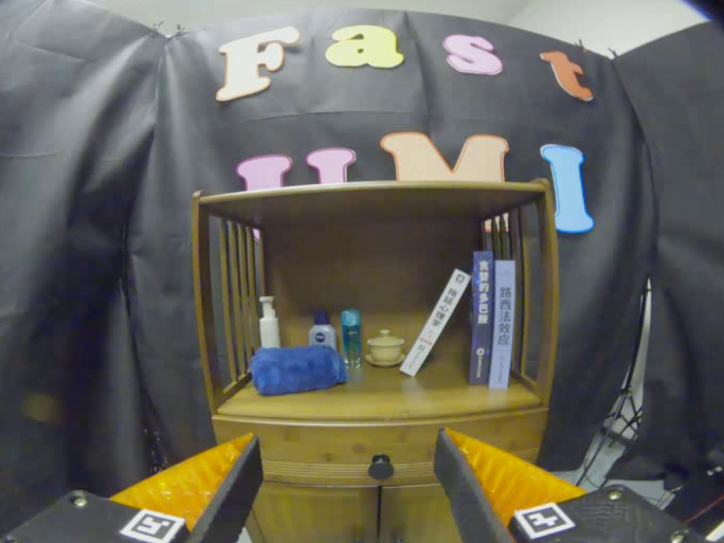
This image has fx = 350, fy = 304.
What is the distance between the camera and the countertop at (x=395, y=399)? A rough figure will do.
~55 cm
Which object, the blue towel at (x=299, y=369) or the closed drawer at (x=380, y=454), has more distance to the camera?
the blue towel
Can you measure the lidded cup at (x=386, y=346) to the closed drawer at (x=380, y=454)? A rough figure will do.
~30 cm
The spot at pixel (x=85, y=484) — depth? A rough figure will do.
~46 cm
